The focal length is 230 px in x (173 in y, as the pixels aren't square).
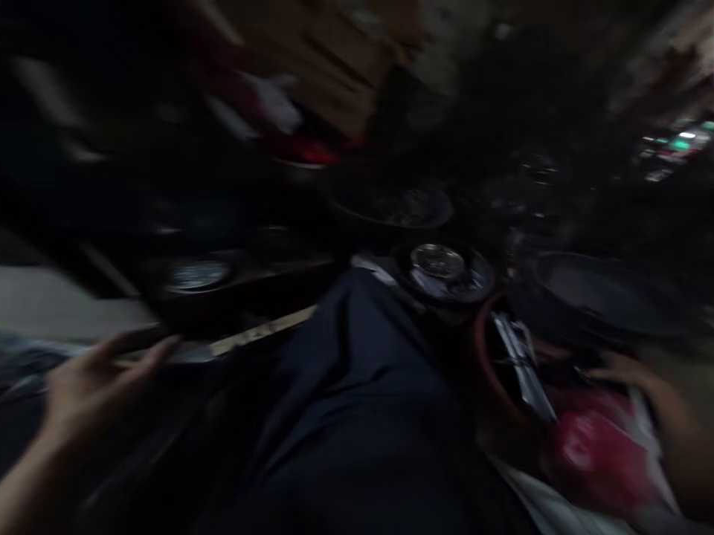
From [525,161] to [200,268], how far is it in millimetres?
1579

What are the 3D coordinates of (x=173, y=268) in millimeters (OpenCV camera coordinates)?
(-527, 4, 856)

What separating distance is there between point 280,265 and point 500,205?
3.415 ft

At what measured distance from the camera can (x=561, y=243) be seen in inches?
35.28

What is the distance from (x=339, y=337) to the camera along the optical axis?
0.441 meters

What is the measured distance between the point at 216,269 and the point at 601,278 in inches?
54.28

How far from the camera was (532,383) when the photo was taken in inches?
19.20

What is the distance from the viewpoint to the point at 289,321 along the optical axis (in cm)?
90.7

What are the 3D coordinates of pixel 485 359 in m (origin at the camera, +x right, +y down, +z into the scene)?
(0.336, 0.327, 0.557)

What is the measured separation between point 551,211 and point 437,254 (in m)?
0.723

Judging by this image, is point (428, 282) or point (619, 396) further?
point (428, 282)

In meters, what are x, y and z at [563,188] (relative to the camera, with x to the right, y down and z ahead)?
(1.039, -0.538, 0.969)

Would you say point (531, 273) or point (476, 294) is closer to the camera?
point (531, 273)

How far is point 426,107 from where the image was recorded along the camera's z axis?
1.461 metres

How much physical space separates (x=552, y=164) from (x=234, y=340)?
1750mm

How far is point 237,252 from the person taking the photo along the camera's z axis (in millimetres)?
886

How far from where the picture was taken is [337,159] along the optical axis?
86.2 cm

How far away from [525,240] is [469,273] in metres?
0.428

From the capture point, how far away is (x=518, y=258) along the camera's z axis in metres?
0.906

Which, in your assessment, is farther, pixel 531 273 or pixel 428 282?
pixel 428 282

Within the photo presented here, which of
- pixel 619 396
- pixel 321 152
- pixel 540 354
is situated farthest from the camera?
pixel 321 152

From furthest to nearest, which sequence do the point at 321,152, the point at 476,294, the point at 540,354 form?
the point at 321,152 > the point at 476,294 > the point at 540,354

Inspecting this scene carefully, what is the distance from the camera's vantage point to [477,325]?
0.626m
